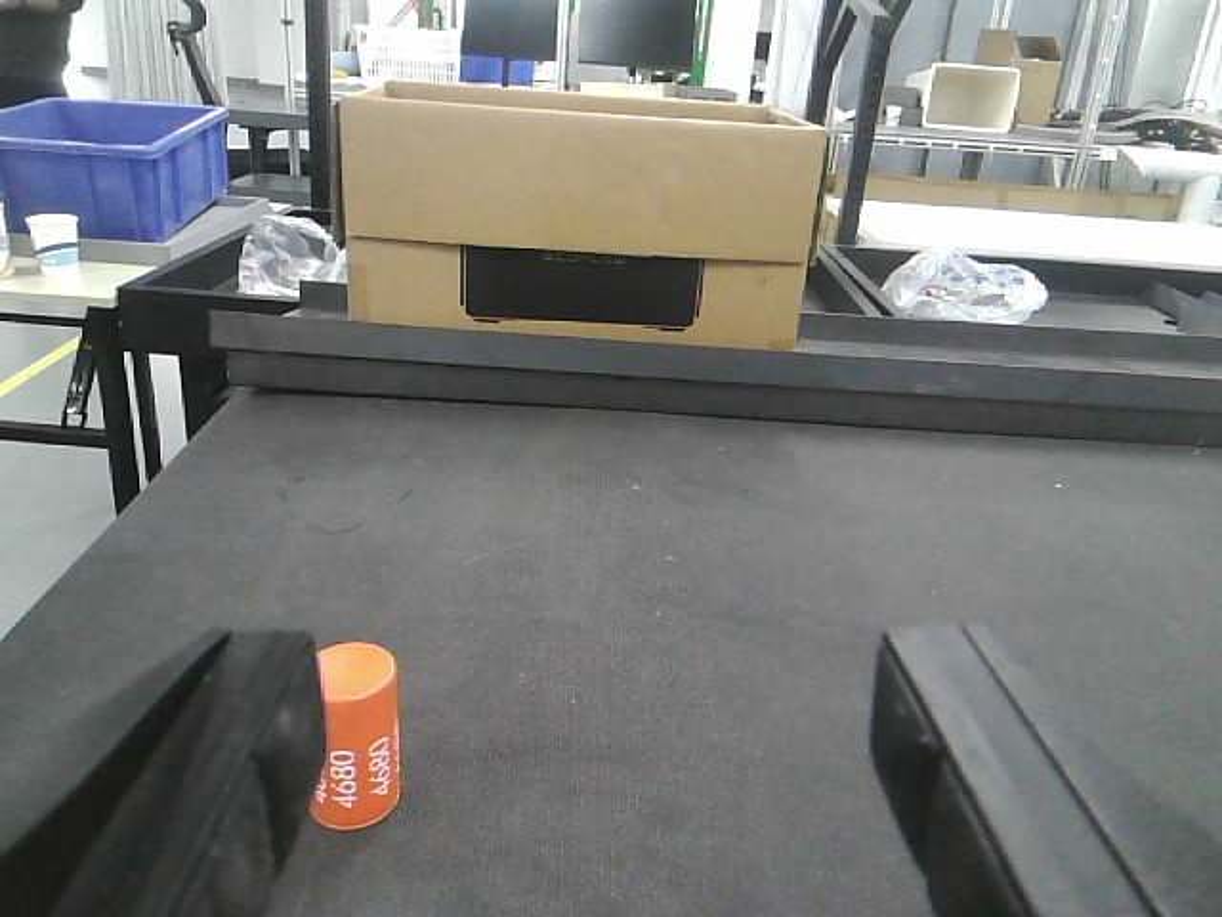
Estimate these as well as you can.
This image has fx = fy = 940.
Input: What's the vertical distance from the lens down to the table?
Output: It's 0.383 m up.
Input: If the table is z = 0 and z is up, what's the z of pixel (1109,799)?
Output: Its height is 0.324 m.
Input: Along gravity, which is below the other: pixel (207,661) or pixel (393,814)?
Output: Pixel (393,814) is lower.
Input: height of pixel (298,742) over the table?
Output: Its height is 0.311 m.
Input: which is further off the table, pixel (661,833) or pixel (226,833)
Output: Pixel (226,833) is higher.
